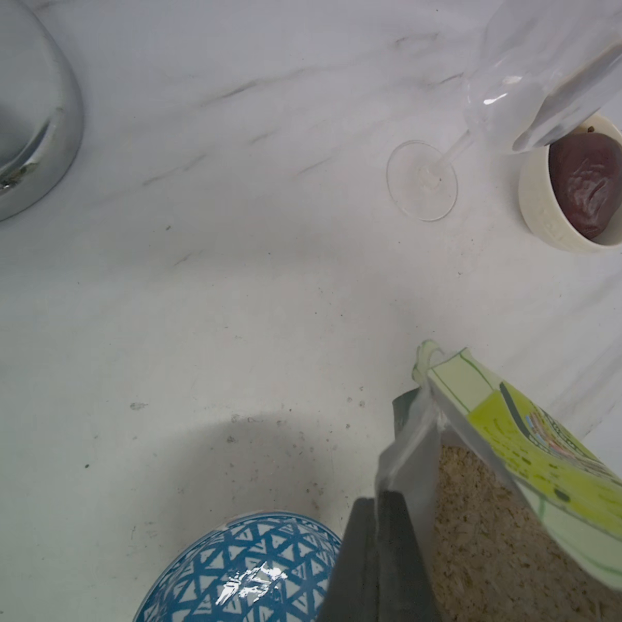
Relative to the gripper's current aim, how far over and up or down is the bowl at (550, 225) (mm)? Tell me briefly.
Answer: About 155 millimeters right and 18 millimeters up.
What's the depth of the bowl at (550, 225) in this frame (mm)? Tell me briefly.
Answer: 283 millimeters or so.
